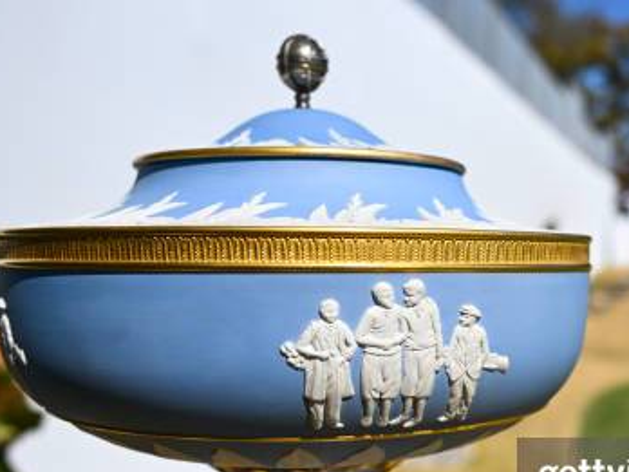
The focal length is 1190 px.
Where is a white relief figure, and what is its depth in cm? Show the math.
Pixel: (420, 351)
Endpoints: (411, 427), (422, 281)
Apparent span = sqrt((422 - 411)^2 + (427 - 281)^2) = 146 px
True span: about 7.4 cm
Distance from the camera = focal length * true span / apparent span = 1190 * 7.4 / 146 = 60.3 cm
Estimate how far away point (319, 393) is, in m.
0.593
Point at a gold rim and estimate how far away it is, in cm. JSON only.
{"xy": [288, 248], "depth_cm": 57.5}
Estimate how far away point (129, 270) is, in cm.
58.9
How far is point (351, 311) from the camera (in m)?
0.586
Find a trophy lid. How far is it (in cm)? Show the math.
Pixel: (297, 172)
Endpoints: (11, 230), (463, 169)
Apparent span = sqrt((463 - 11)^2 + (230 - 169)^2) = 456 px
True span: about 24.9 cm
Distance from the camera = focal length * true span / apparent span = 1190 * 24.9 / 456 = 65.0 cm
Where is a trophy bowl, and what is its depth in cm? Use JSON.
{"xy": [291, 344], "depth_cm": 58.5}
